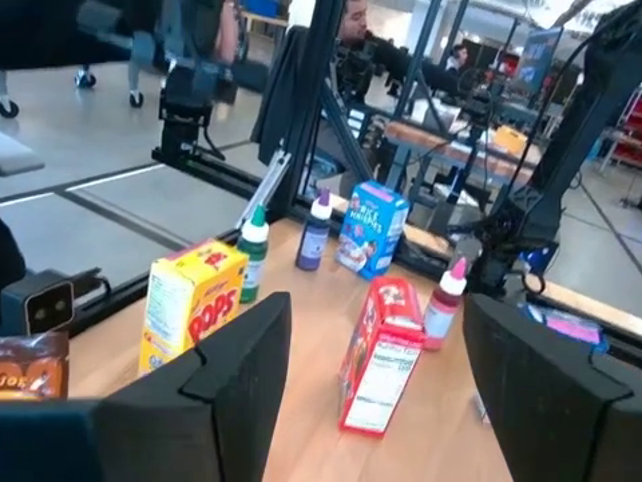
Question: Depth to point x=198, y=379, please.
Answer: 6.5 cm

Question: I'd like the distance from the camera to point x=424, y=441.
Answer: 39.5 cm

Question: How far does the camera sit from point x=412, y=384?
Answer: 45.9 cm

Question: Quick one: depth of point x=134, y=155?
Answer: 304.1 cm

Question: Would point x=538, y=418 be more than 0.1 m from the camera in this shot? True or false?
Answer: false

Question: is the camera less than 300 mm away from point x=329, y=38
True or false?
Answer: false

